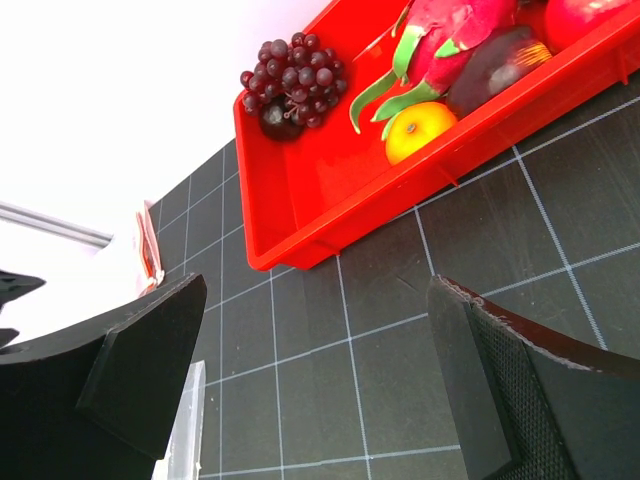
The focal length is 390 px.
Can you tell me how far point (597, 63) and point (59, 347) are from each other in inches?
13.66

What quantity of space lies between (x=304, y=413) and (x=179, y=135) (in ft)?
1.73

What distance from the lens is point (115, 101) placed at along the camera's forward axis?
626 mm

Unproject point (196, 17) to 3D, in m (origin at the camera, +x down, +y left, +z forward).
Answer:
(-0.300, 0.169, 0.525)

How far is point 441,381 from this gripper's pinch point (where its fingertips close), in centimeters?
23.0

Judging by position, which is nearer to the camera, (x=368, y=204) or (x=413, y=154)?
(x=413, y=154)

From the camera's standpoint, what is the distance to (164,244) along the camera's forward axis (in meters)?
0.74

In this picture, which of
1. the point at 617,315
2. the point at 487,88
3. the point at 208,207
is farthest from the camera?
the point at 208,207

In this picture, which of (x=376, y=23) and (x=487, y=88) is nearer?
(x=487, y=88)

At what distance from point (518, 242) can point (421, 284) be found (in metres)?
0.09

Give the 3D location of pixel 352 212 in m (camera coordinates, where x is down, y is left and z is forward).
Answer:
(-0.024, -0.028, 0.355)

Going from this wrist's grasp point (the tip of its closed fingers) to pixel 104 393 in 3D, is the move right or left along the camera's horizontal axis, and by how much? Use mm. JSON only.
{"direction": "left", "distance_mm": 43}

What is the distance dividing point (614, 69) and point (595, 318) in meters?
0.18

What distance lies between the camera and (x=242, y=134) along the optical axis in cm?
52.0

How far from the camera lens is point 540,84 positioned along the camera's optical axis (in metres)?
0.27

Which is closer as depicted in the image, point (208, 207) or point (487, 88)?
point (487, 88)

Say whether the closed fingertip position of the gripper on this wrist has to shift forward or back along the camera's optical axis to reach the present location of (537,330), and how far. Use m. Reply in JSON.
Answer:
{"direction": "back", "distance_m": 0.058}

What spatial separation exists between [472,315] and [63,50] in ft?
2.17

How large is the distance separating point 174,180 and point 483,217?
63.1 centimetres

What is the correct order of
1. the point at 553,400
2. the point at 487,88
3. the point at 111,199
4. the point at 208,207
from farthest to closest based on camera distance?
the point at 111,199, the point at 208,207, the point at 487,88, the point at 553,400

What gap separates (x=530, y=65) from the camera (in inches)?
11.41

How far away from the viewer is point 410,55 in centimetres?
35.0

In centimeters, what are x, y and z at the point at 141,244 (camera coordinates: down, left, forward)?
(1.0, 35.8, 77.6)

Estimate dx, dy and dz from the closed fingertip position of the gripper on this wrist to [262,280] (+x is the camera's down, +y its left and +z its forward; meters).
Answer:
(0.036, 0.075, 0.370)

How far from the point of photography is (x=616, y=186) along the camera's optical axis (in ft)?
0.94

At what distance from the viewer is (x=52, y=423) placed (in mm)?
67

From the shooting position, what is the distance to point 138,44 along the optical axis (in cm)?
55.0
